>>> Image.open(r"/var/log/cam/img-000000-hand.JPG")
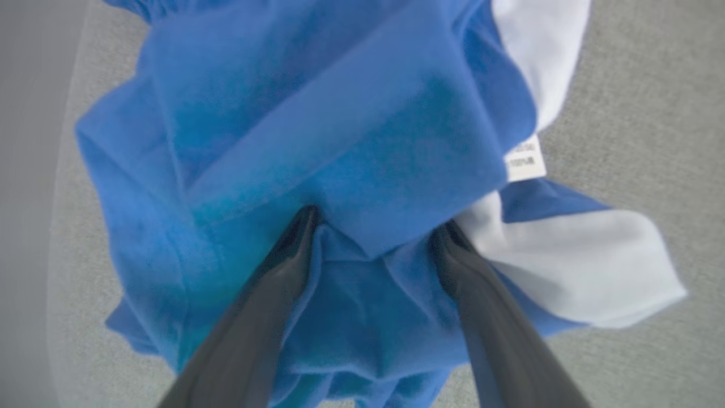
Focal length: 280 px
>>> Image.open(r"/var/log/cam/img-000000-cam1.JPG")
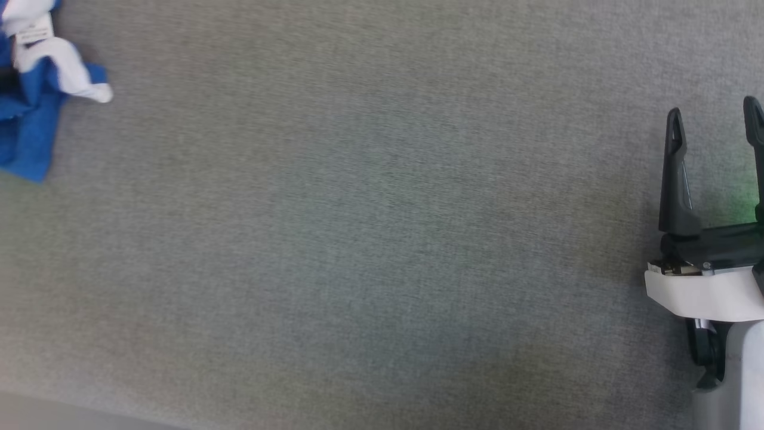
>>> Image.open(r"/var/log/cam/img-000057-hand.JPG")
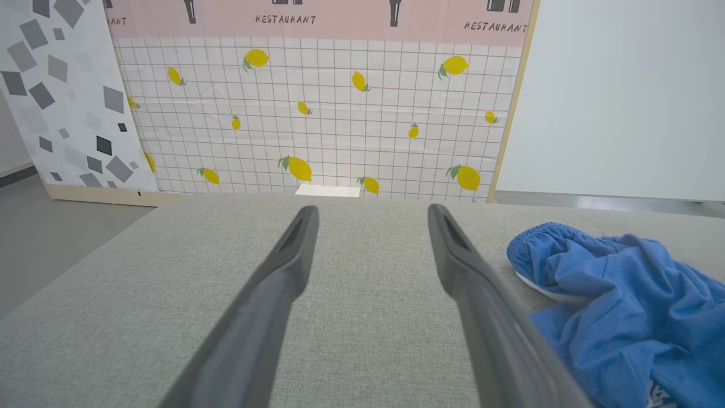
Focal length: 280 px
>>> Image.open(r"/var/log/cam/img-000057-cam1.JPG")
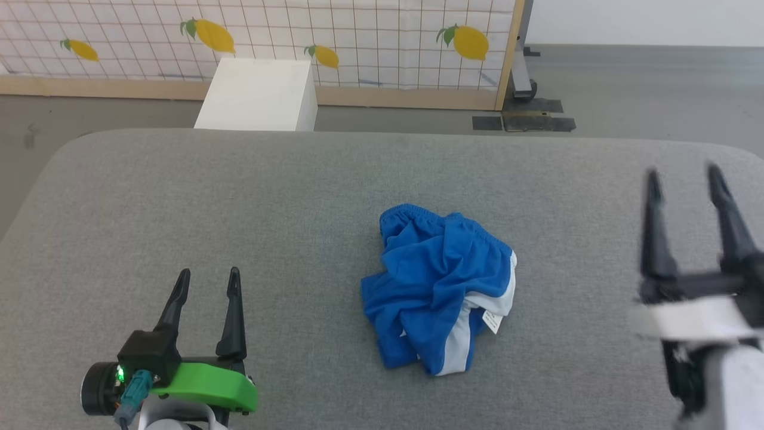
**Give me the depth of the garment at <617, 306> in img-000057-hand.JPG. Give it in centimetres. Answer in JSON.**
{"result_cm": 17.0}

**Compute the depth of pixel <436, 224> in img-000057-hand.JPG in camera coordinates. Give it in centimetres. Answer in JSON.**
{"result_cm": 9.5}

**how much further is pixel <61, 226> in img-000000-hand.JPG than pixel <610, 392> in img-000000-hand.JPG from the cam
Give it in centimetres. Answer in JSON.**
{"result_cm": 3.0}

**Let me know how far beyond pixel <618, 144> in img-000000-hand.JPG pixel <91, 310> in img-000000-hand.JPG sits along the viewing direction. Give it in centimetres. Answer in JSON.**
{"result_cm": 4.7}

